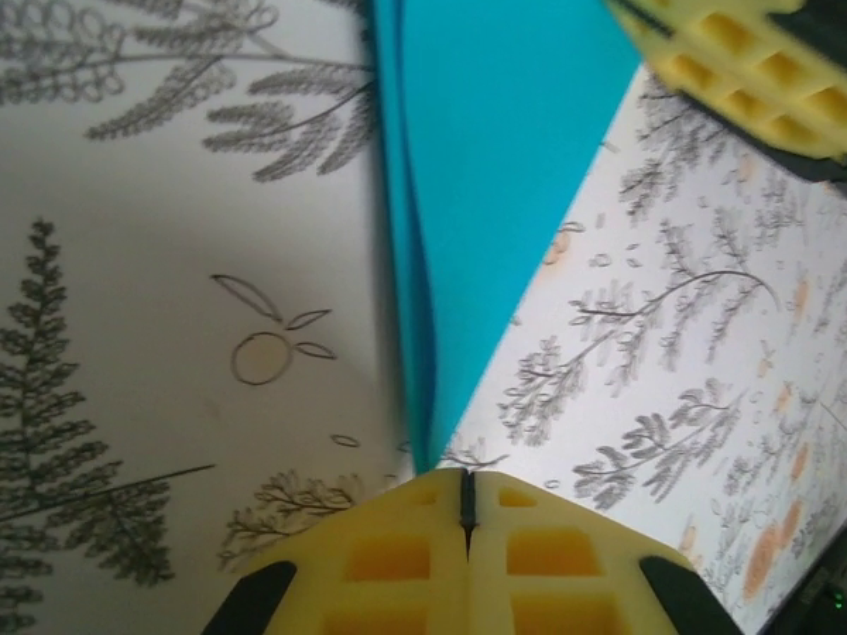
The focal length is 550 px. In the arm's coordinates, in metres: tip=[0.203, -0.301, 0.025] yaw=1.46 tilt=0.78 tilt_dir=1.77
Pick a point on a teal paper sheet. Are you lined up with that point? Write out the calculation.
Teal paper sheet: pixel (506, 64)
Spot straight below the gripper: (421, 470)
Offset right in the picture ≈ 0.020 m
Offset up in the picture ≈ 0.073 m
Picture right, in the arm's axes = (cos(yaw), sin(yaw)) = (cos(1.46), sin(1.46)) = (0.111, 0.994)
Picture up, in the arm's axes = (-sin(yaw), cos(yaw)) = (-0.994, 0.111)
Move = offset right · picture right + offset up · picture up = 0.020 · (0.111, 0.994) + 0.073 · (-0.994, 0.111) = (-0.070, 0.028) m
Target = tip + move = (0.203, -0.301) + (-0.070, 0.028) = (0.133, -0.273) m
Distance to move = √((-0.070)² + 0.028²) = 0.075 m
Lined up (within 0.02 m)? 0.075 ≥ 0.02, so no
